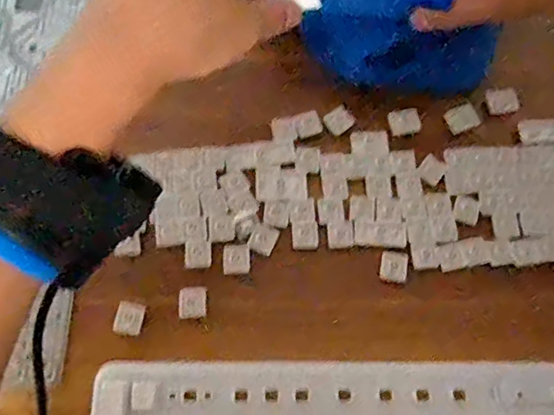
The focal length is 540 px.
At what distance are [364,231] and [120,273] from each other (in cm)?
17.1

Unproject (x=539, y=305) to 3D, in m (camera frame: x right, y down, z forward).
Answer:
(0.180, 0.067, 0.372)

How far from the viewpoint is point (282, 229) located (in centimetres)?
38.2

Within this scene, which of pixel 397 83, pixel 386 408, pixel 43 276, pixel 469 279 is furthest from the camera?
pixel 397 83

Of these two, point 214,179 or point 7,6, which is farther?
point 7,6

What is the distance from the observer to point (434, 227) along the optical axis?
15.17 inches

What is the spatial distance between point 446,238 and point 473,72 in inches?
5.22

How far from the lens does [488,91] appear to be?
419 mm

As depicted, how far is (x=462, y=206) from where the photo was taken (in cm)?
39.1

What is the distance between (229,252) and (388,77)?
182mm

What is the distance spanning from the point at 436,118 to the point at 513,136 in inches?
2.36

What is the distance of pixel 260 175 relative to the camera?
1.298ft

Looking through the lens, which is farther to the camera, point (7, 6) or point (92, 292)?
point (7, 6)

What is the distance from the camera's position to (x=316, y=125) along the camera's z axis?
16.15 inches

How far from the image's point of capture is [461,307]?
0.370 m

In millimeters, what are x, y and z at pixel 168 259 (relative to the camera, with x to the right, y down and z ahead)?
(-75, 36, 375)

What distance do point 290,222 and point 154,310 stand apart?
0.362 feet

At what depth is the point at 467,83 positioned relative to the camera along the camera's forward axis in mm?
417

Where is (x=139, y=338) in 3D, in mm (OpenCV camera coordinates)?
(-90, 86, 357)

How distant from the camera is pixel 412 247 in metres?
0.380

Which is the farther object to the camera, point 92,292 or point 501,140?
point 501,140

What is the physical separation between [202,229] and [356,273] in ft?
0.366

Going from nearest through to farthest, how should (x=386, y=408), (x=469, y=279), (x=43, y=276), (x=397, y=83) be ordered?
(x=43, y=276) → (x=386, y=408) → (x=469, y=279) → (x=397, y=83)
